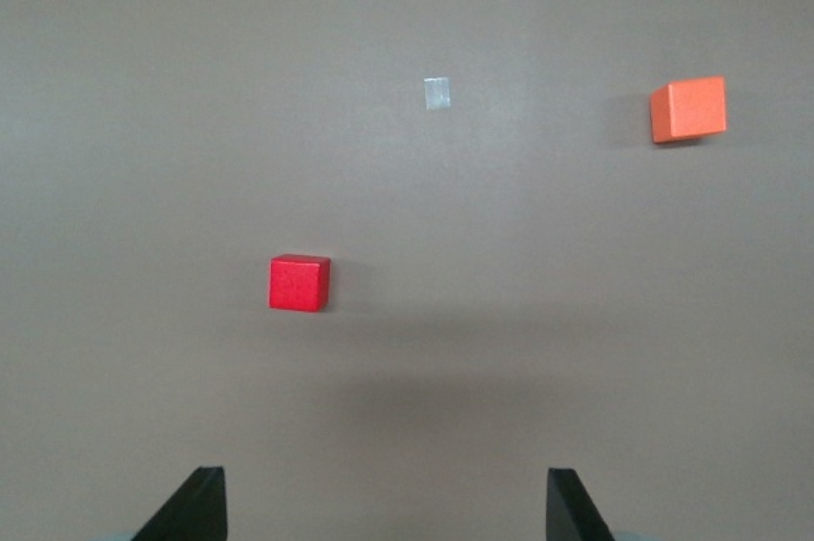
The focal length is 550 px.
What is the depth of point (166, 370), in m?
0.59
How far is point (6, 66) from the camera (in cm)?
56.4
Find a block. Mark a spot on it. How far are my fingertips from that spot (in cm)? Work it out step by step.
Where the fingertips would meet: at (388, 480), depth ≈ 16.4 cm
Block: at (688, 108), depth ≈ 49.6 cm
Forward = object depth - fingertip depth = 49.6 - 16.4 = 33.2 cm
Right of the fingertips ≈ 25.4 cm
Down from the fingertips ≈ -21.5 cm
Distance = √(forward² + right² + down²) = √(33.2² + 25.4² + (-21.5)²) = 47.0 cm
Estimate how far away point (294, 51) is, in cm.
54.8
